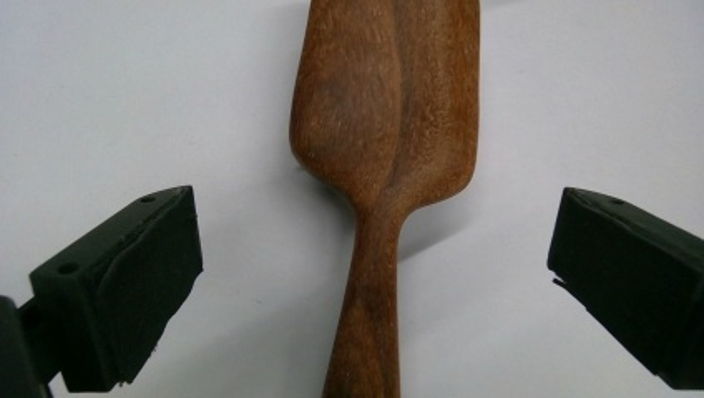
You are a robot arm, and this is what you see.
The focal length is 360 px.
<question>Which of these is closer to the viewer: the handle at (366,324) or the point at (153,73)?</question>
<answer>The handle at (366,324).</answer>
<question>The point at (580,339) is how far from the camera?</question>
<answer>16.8 cm.</answer>
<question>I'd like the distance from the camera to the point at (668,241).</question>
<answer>6.2 cm.</answer>
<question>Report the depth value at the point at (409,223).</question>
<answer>17.5 cm.</answer>
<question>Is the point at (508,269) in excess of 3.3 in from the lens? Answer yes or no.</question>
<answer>Yes.</answer>
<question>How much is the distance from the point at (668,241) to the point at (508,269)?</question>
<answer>11.7 cm.</answer>
